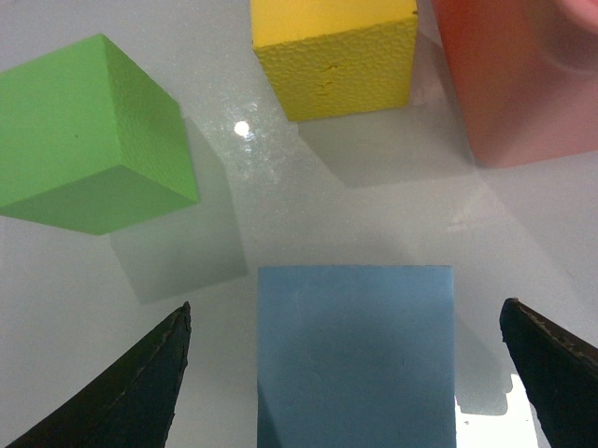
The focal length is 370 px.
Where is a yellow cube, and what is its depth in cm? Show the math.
Location: (334, 56)
Endpoints: (260, 60), (412, 60)
Size in the image = 412 - 260 = 152 px
Actual size ≈ 6.0 cm
Distance = focal length * actual size / size in the image = 370 * 6.0 / 152 = 14.6 cm
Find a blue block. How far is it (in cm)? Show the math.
Location: (356, 340)
Endpoints: (258, 356), (453, 356)
Size in the image = 453 - 258 = 195 px
Actual size ≈ 5.5 cm
Distance = focal length * actual size / size in the image = 370 * 5.5 / 195 = 10.4 cm
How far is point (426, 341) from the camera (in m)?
0.103
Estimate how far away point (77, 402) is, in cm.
6.7
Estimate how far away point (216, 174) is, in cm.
20.6
